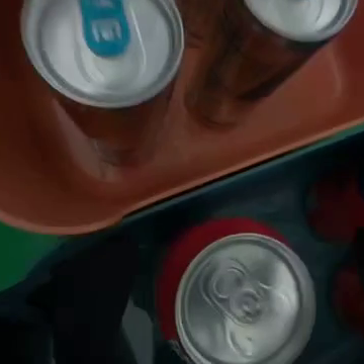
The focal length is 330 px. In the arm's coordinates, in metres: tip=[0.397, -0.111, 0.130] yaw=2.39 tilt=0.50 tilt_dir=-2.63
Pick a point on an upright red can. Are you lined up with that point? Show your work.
Upright red can: at (233, 293)
Going straight down, the gripper lands at: (225, 235)
Offset right in the picture: about 0.003 m
Offset up in the picture: about -0.022 m
Picture right, in the arm's axes = (cos(yaw), sin(yaw)) = (cos(2.39), sin(2.39)) = (-0.731, 0.683)
Picture up, in the arm's axes = (-sin(yaw), cos(yaw)) = (-0.683, -0.731)
Move = offset right * picture right + offset up * picture up = 0.003 * (-0.731, 0.683) + (-0.022) * (-0.683, -0.731) = (0.013, 0.018) m
Target = tip + move = (0.397, -0.111) + (0.013, 0.018) = (0.410, -0.093) m
Distance to move = sqrt(0.013^2 + 0.018^2) = 0.022 m
Lined up (within 0.02 m)? 0.022 >= 0.02, so no
